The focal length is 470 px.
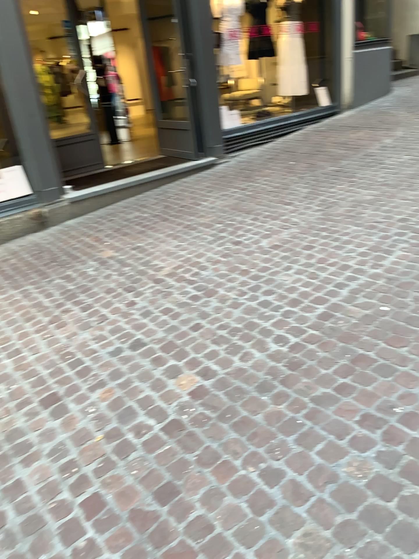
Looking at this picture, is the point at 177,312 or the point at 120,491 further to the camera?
the point at 177,312

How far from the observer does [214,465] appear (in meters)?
1.81

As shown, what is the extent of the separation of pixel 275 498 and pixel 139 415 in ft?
2.52

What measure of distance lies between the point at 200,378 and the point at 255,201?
8.62ft

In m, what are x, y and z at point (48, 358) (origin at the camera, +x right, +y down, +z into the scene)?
(-0.94, 0.49, 2.72)

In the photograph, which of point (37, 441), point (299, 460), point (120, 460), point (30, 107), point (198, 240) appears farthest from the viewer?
point (30, 107)

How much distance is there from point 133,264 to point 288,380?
6.31ft

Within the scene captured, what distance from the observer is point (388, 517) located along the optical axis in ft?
4.91

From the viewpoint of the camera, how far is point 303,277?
3.05 m

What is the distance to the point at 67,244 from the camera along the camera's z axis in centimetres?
442

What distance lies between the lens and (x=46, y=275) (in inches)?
151

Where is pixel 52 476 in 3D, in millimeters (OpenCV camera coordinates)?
(-638, 827, 1901)

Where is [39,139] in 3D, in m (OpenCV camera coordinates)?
(-1.65, -1.30, 4.54)

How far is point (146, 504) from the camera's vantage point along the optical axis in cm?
170

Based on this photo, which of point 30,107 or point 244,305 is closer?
point 244,305

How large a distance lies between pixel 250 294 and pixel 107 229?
2.15m

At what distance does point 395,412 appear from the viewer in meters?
1.86

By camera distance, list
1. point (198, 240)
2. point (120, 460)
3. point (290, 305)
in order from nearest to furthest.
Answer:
point (120, 460), point (290, 305), point (198, 240)

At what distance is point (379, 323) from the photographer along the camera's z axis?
96.0 inches

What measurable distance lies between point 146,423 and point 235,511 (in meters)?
0.62

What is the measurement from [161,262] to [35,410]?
5.43 feet

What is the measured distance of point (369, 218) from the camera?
3.74 meters
